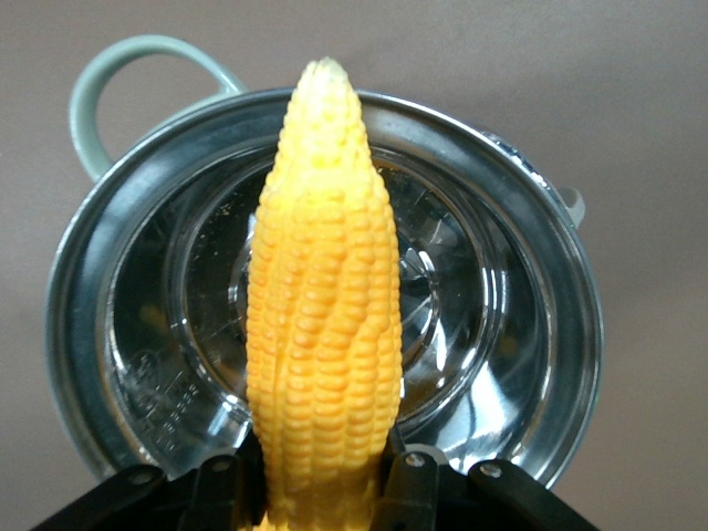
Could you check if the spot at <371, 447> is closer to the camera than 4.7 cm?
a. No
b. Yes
a.

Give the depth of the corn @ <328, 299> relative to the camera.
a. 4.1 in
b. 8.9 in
a.

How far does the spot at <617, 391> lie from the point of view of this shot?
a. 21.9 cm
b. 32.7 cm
b.

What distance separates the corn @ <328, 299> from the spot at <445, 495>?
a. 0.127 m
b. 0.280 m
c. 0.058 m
c.

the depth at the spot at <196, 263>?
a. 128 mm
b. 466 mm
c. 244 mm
c.

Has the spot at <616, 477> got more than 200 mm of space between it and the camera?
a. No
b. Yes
b.

